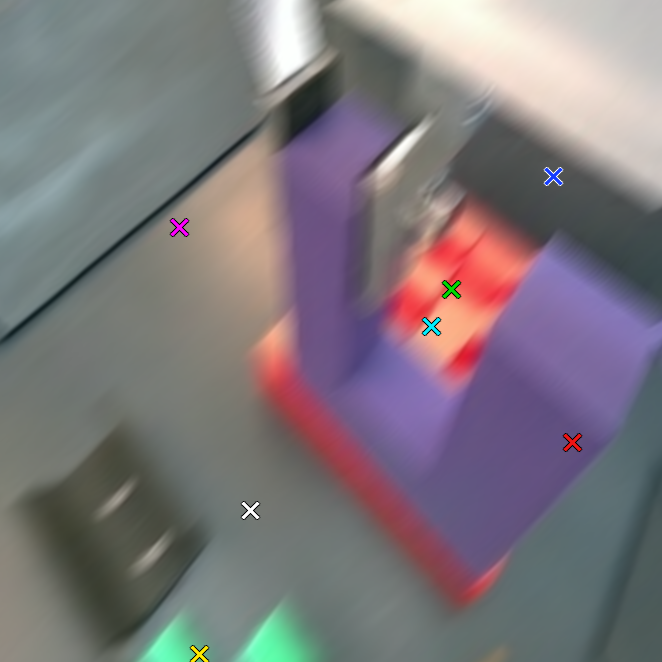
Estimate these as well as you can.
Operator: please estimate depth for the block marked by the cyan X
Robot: about 414mm
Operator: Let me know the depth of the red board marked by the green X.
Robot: about 433mm
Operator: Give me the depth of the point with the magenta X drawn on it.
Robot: about 514mm
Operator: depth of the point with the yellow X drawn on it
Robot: about 333mm
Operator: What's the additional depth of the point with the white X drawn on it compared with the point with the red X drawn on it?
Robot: about 283mm
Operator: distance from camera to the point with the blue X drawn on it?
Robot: about 469mm
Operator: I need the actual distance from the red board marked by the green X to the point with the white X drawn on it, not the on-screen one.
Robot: about 243mm
